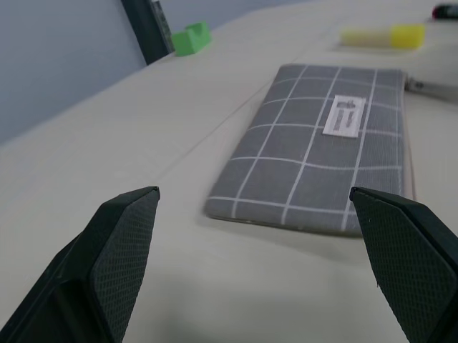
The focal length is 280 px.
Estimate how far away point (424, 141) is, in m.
0.20
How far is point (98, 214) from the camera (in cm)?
7.2
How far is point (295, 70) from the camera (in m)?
0.29
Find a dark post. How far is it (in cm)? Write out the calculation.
Location: (147, 29)
Edge pixels: (134, 32), (165, 20)
Span in the image = √((165 − 134)² + (32 − 20)²) = 33 px
Actual span ≈ 10.9 cm
Distance = focal length × actual span ÷ span in the image = 280 × 10.9 ÷ 33 = 92.5 cm
